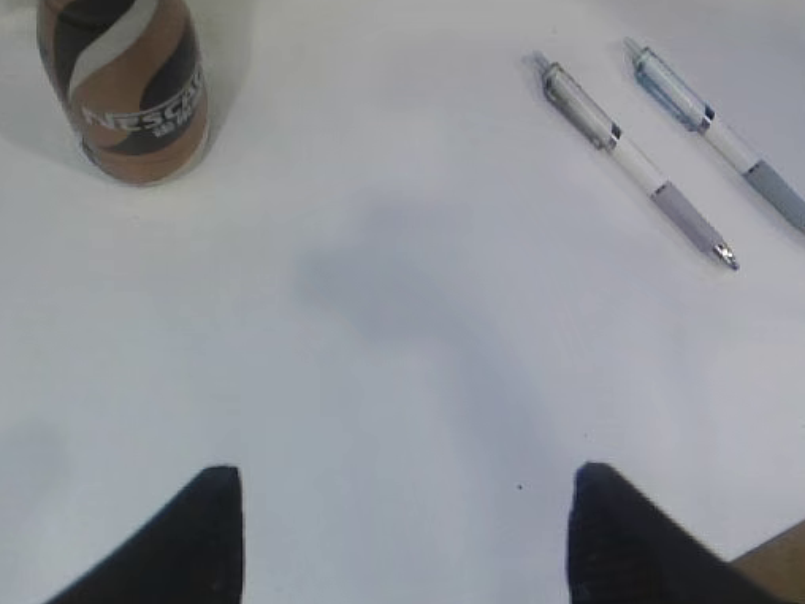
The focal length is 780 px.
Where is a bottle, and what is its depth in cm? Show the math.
Position in the image: (116, 35)
Opposite edges: (51, 81), (198, 51)
Size in pixels = sqrt((198 - 51)**2 + (81 - 51)**2) = 150 px
Actual size ~ 5.3 cm
Distance from the camera = focal length * actual size / size in pixels = 780 * 5.3 / 150 = 27.6 cm
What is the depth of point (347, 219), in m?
0.367
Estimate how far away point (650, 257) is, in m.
0.389
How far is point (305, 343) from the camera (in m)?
0.348
